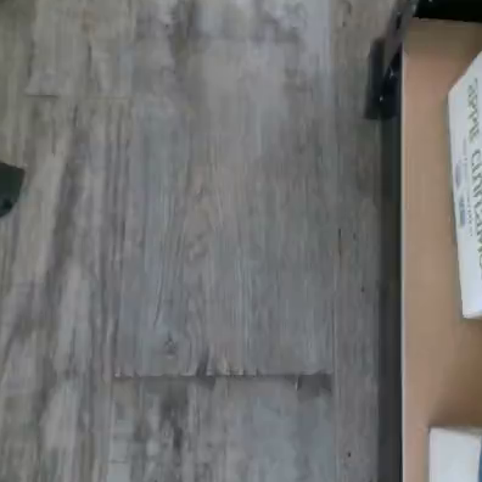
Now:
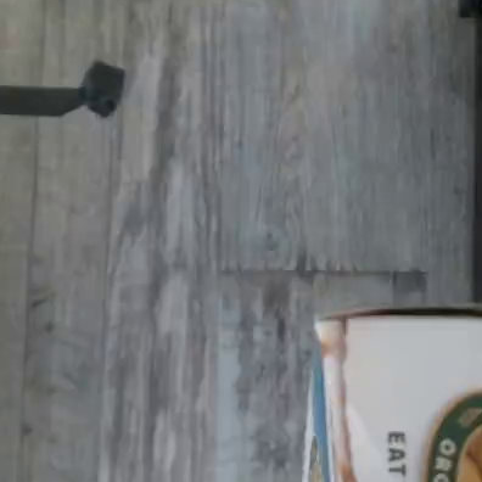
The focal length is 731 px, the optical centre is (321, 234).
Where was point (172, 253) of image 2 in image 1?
[63, 359]
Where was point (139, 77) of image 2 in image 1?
[39, 175]
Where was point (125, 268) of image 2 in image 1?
[12, 375]
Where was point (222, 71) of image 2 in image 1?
[126, 169]
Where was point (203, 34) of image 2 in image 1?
[108, 133]
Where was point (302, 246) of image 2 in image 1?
[203, 349]
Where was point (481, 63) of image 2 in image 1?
[386, 164]
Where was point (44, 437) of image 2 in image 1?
out of view
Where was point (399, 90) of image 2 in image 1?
[307, 190]
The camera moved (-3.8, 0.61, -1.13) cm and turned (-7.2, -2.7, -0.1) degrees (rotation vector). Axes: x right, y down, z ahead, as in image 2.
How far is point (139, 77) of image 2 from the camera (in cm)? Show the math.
In image 1: (39, 175)
Lens distortion: small
Corrected for the turn = (39, 175) rotated by (7.2, 2.7, 0.1) degrees = (73, 82)
Disparity in x = 73 − 139 = -66 px
Pixels from centre = 73 − 321 = -248 px
Depth = (focal length × move right − pixels from centre × move ahead) / disparity = (731 × (-3.8) − (-248) × (-1.13)) / (-66) = (-2777.8 − 280.24) / (-66) = -3058.04 / (-66) = 46.3 cm
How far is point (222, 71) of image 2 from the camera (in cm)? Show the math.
In image 1: (126, 169)
Lens distortion: small
Corrected for the turn = (126, 169) rotated by (7.2, 2.7, 0.1) degrees = (159, 76)
Disparity in x = 159 − 222 = -63 px
Pixels from centre = 159 − 321 = -162 px
Depth = (focal length × move right − pixels from centre × move ahead) / disparity = (731 × (-3.8) − (-162) × (-1.13)) / (-63) = (-2777.8 − 183.06) / (-63) = -2960.86 / (-63) = 47.0 cm
